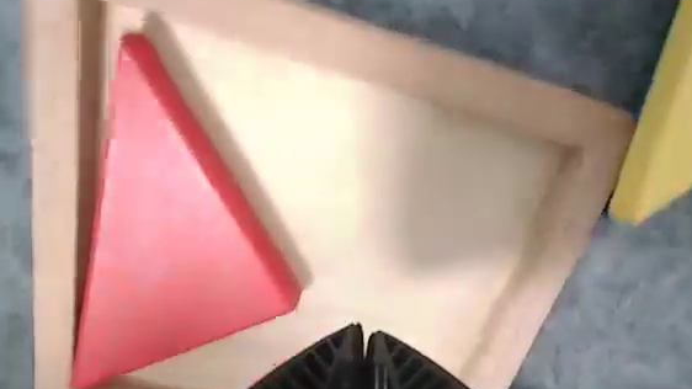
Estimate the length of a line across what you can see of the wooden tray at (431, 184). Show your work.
True span ≈ 13.2 cm
Edges: (33, 200), (605, 200)
Apparent span = 605 - 33 = 572 px
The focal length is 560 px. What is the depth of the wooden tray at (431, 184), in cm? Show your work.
Depth = focal length × true span / apparent span = 560 × 13.2 / 572 = 12.9 cm
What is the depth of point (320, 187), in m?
0.133
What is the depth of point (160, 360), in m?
0.152
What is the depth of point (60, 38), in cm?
11.3
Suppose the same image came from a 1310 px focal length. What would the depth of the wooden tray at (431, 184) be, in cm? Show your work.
Depth = focal length × true span / apparent span = 1310 × 13.2 / 572 = 30.2 cm
